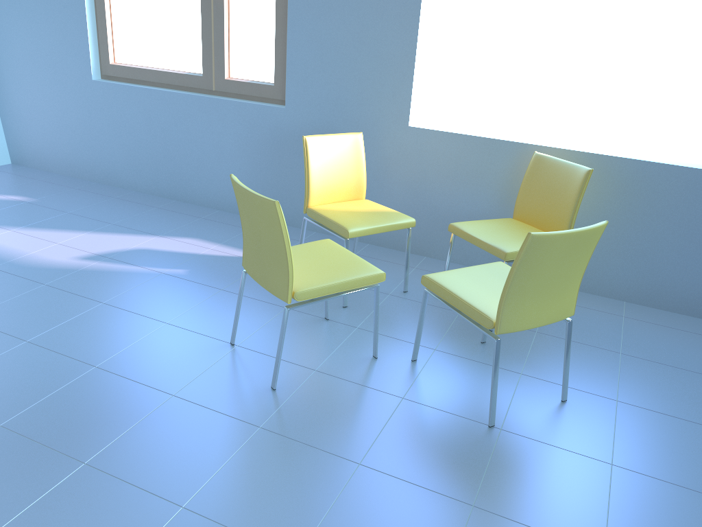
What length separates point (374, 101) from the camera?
3.28 m

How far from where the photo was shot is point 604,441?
6.66 ft

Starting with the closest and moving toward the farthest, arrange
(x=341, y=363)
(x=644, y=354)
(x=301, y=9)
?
(x=341, y=363), (x=644, y=354), (x=301, y=9)

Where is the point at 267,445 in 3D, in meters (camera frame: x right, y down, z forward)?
(-0.26, 0.57, 1.90)

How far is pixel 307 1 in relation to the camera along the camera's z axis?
3.25 meters

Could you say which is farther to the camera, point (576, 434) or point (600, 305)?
point (600, 305)

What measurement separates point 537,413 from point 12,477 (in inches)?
65.7

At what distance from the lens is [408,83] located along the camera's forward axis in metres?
3.17

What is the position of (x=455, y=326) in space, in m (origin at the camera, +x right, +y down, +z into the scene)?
(0.46, 0.28, 2.70)

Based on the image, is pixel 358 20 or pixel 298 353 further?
pixel 358 20

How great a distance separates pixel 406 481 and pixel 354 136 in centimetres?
178

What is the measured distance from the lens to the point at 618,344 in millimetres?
2654

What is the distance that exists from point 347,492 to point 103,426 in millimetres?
810

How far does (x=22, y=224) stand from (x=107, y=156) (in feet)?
2.97

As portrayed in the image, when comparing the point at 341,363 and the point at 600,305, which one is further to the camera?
the point at 600,305

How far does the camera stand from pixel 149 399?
6.81 ft

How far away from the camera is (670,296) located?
2.97 metres

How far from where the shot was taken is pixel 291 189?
368cm

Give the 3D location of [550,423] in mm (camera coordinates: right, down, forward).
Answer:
(692, 552, 2105)

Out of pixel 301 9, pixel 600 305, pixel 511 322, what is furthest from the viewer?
pixel 301 9

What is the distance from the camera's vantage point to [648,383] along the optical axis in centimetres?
238

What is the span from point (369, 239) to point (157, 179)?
5.13 ft

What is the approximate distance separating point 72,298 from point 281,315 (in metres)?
0.94
